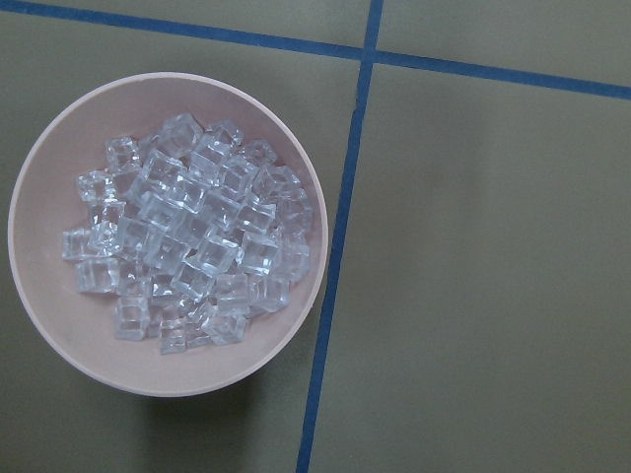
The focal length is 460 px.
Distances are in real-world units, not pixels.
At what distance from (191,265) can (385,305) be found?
0.520 feet

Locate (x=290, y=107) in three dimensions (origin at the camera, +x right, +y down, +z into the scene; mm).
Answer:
(-22, -104, 374)

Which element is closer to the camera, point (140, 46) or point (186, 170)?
point (186, 170)

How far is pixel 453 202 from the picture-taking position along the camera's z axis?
370 mm

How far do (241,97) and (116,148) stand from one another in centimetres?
11.2

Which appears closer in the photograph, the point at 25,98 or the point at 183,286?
the point at 183,286

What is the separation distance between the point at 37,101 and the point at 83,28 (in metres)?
0.073

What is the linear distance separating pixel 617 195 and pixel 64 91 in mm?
462

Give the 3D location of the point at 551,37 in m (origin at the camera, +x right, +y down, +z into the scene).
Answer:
(0.188, -0.158, 0.365)

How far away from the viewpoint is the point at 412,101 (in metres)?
0.370

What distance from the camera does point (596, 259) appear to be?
36.7 cm

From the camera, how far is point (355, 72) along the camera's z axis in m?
0.371

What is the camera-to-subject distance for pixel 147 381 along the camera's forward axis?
296 mm

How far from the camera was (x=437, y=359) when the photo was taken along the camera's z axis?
373 mm

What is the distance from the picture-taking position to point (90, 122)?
0.300 meters

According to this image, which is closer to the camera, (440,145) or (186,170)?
(186,170)

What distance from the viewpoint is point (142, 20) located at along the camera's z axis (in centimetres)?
37.7

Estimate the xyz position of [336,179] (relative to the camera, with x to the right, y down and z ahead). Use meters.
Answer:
(0.016, -0.045, 0.373)

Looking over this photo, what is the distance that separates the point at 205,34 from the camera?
0.375m

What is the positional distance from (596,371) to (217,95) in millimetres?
361

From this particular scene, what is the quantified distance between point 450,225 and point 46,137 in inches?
11.61
